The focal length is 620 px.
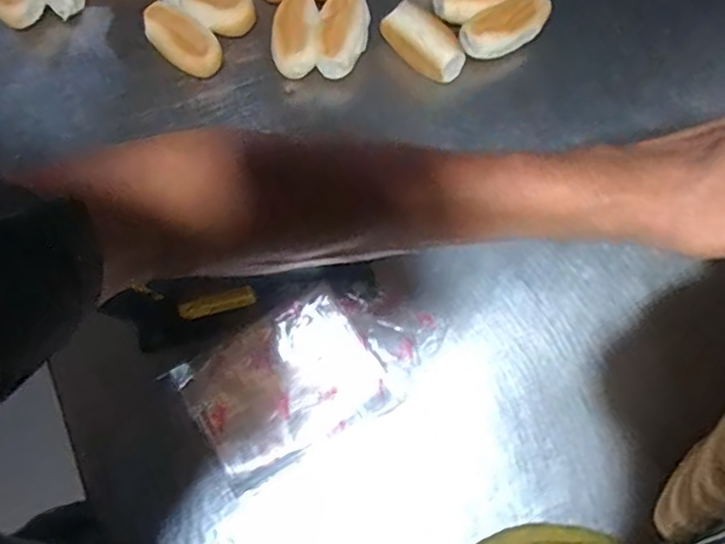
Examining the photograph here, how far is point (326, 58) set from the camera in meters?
0.56

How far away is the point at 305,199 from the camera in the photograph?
0.28 m

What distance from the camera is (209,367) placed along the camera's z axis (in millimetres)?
506

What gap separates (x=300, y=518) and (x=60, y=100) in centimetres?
46.4

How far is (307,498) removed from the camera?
51.1 cm

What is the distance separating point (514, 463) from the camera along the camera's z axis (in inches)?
20.85

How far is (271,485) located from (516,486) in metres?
0.20

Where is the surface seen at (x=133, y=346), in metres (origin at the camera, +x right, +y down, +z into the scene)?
(-0.205, 0.067, 0.534)

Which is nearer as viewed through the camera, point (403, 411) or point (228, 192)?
point (228, 192)

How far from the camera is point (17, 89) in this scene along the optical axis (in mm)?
580

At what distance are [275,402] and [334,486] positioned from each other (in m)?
0.09

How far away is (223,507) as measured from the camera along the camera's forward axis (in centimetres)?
50.2

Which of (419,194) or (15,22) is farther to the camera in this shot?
(15,22)

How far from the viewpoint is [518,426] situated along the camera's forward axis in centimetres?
53.6

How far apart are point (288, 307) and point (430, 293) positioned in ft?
0.42

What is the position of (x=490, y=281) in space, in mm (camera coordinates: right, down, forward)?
(112, 9, 560)

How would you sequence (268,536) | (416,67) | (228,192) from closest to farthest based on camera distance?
(228,192) → (268,536) → (416,67)

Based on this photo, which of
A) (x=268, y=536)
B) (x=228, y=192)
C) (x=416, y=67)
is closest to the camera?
(x=228, y=192)

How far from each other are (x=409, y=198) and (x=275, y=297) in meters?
0.27

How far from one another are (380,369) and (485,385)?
90 millimetres

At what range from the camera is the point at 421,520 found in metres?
0.52

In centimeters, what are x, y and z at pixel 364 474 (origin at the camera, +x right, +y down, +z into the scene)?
(0.1, 16.9, 51.8)

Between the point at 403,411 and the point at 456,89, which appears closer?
the point at 403,411
